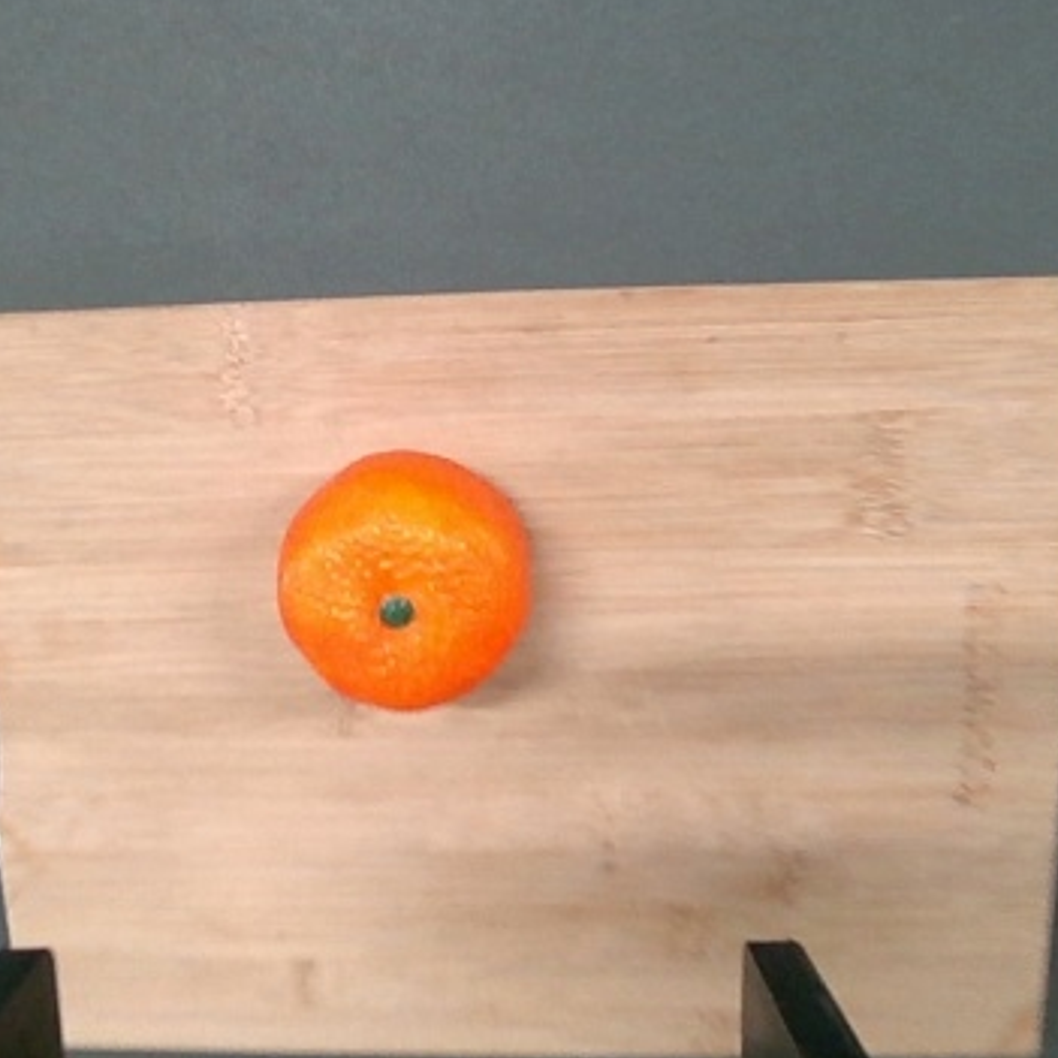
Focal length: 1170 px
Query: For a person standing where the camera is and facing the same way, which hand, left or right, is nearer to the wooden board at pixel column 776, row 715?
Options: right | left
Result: right
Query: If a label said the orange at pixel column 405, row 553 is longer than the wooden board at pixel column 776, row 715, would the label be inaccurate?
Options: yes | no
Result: yes
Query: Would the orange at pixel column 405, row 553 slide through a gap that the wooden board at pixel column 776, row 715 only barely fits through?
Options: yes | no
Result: yes
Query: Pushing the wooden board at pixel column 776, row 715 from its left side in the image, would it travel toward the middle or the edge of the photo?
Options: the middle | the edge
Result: the edge
